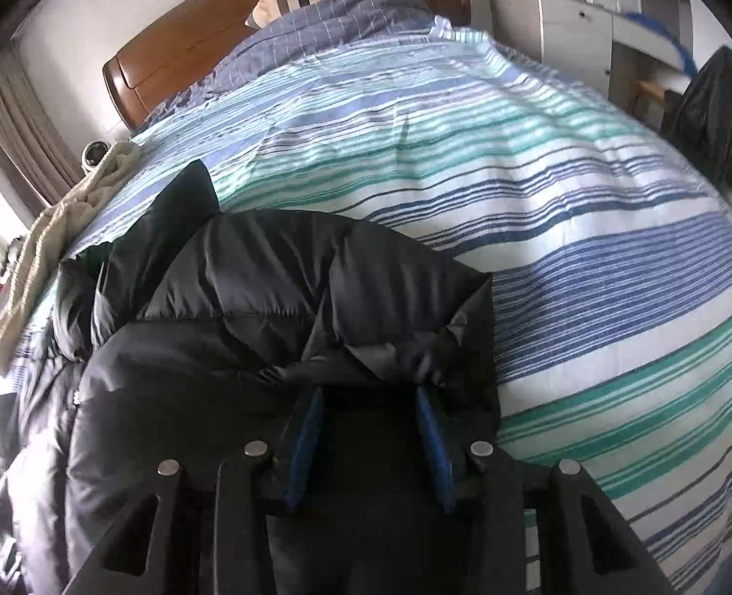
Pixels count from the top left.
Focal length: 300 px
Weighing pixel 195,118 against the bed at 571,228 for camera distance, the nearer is the bed at 571,228.
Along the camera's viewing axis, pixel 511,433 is 9.3 cm out.
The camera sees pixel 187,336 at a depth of 12.3 cm.
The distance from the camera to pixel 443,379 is 10.1 cm.
